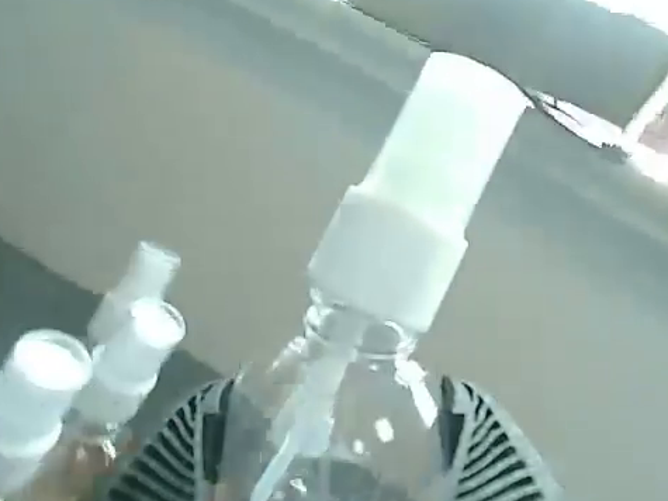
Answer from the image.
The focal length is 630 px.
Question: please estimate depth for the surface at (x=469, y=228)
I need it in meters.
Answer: 0.416 meters

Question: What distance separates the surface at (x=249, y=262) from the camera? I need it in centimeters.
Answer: 45.5 centimeters

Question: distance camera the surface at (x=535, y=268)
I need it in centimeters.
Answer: 41.0 centimeters

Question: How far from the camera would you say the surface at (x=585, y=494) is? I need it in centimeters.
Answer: 42.4 centimeters

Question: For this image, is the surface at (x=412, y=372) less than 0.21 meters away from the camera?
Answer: Yes

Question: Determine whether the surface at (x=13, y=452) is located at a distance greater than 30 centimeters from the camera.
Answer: No

